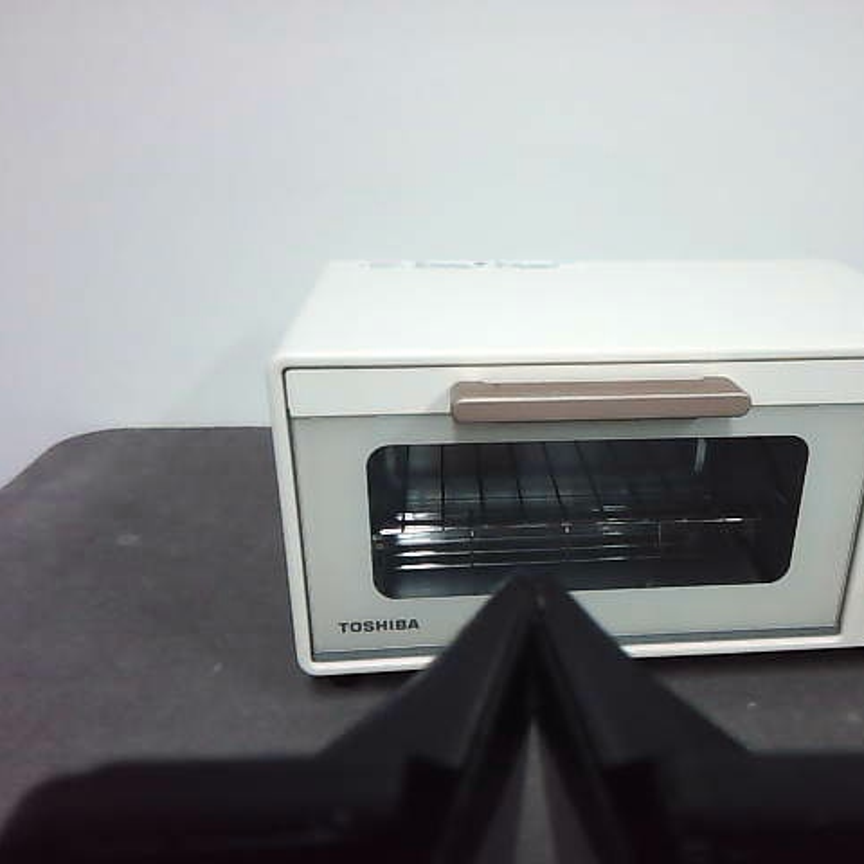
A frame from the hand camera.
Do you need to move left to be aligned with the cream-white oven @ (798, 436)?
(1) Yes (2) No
2
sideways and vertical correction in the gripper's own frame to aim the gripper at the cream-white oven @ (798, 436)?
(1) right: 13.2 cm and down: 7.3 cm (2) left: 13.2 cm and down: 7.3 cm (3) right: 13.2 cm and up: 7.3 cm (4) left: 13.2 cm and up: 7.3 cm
1
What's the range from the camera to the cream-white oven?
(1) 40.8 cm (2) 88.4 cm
1
